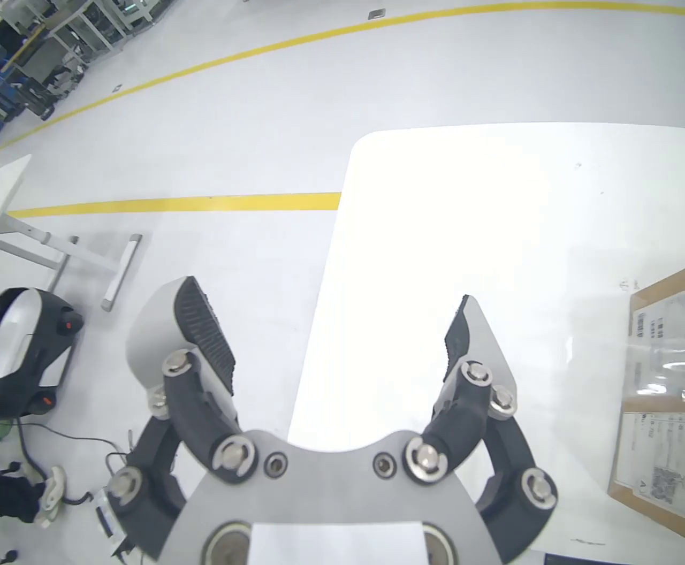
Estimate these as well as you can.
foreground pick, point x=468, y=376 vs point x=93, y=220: Point x=468, y=376.
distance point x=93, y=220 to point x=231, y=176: 1.19 meters.
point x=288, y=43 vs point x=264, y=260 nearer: Point x=264, y=260.
